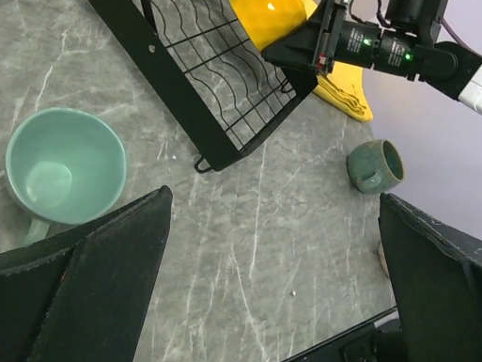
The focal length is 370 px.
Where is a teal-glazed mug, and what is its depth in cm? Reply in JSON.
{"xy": [66, 157], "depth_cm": 32.5}
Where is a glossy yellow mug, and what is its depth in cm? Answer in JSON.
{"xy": [268, 7], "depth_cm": 48.6}
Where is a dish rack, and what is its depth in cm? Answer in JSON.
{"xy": [182, 35], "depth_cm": 51.8}
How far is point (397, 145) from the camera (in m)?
0.91
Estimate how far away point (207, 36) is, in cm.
55.5
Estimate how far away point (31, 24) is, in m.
0.36
